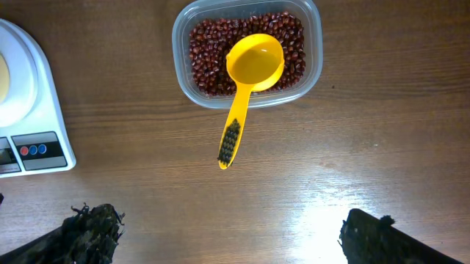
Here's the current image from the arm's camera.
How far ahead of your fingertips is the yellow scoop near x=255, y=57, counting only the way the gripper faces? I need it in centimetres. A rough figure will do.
Around 22 cm.
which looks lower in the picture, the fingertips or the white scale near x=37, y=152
The fingertips.
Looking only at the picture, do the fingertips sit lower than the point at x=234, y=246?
No.
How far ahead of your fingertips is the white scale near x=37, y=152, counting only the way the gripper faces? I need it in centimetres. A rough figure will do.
Around 23 cm.
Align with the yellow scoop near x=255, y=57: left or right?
Right.
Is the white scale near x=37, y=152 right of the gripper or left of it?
Left.
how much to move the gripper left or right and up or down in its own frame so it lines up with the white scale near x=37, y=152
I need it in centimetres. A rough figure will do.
Left: 29 cm, down: 10 cm.
